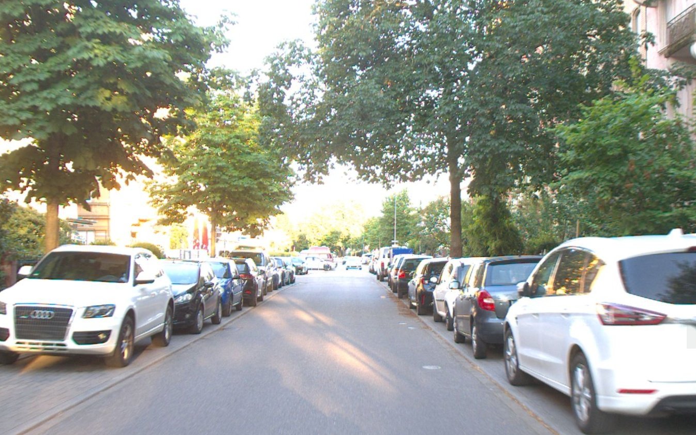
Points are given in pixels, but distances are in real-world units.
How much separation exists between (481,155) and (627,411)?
16.2 metres

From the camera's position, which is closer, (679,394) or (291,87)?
(679,394)

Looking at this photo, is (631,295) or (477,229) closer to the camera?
(631,295)

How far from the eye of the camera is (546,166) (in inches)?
930

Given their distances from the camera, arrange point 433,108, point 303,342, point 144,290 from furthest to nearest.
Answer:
point 433,108
point 303,342
point 144,290

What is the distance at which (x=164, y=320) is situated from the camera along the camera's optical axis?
46.4 ft

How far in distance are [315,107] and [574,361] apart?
17043mm

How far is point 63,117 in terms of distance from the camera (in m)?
14.0

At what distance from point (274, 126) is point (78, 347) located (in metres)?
19.9

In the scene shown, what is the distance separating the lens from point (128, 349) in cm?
1198

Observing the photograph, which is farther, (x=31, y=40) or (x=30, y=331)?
(x=31, y=40)

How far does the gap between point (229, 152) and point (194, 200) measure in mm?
2342

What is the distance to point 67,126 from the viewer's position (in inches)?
544

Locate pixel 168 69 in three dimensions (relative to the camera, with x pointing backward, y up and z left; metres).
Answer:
(-15.38, 2.56, 3.26)

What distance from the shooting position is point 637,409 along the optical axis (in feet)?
21.0

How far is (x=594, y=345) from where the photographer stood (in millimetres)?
6924

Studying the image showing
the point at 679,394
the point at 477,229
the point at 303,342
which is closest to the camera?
the point at 679,394

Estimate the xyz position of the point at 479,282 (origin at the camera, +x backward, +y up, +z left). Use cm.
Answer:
(-1288, -96, -204)

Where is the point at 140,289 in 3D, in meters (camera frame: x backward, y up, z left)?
(-12.86, -1.05, 3.17)

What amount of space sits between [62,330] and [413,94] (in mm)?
15906

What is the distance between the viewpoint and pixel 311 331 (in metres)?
17.6

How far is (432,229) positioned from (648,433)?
46.6m

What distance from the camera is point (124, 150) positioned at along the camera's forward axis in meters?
18.0
